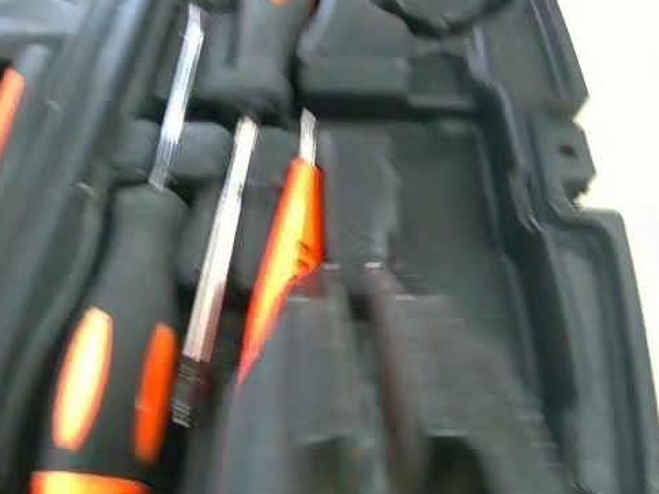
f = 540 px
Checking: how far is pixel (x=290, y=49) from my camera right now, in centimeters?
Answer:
17.6 centimeters
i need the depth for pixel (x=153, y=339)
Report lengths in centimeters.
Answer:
12.4 centimeters
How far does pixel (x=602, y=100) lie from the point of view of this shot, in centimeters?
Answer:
17.9 centimeters
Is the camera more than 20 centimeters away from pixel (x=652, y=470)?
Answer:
no
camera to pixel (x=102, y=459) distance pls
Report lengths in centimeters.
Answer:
10.8 centimeters
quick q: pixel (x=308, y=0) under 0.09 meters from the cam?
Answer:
no
